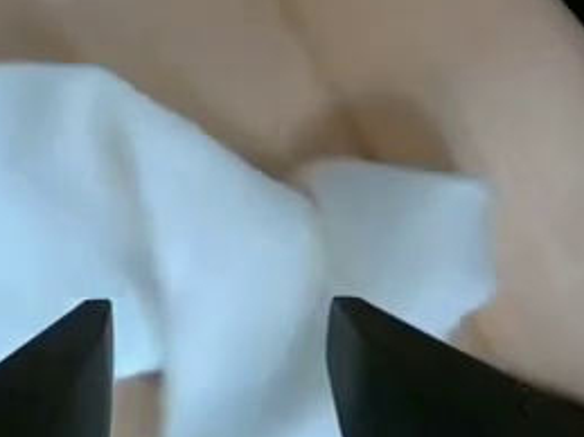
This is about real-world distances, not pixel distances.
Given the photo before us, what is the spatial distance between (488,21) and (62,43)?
3.87 inches

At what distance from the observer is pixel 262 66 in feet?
0.570

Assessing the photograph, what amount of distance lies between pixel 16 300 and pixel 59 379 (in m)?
0.121

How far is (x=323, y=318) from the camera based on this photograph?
7.81 inches

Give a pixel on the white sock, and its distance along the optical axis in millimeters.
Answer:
(107, 239), 182 millimeters

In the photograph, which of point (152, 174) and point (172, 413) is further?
point (172, 413)

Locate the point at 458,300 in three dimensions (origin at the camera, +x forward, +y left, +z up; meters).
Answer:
(0.197, -0.041, -0.021)

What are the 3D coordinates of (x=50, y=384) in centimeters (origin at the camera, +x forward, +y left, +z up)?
(7.4, 2.5, -1.7)

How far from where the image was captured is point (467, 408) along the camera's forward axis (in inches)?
2.89

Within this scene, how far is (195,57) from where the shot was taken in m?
0.170

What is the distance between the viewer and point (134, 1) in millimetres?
162

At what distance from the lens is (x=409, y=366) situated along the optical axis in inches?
3.29

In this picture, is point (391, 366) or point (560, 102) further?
point (560, 102)

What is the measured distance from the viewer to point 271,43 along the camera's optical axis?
0.172m

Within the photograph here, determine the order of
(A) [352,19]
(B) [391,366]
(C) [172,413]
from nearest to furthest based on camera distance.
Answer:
1. (B) [391,366]
2. (A) [352,19]
3. (C) [172,413]

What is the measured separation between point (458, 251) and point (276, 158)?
51mm

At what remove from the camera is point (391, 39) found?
175 millimetres

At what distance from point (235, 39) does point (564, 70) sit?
0.078 m
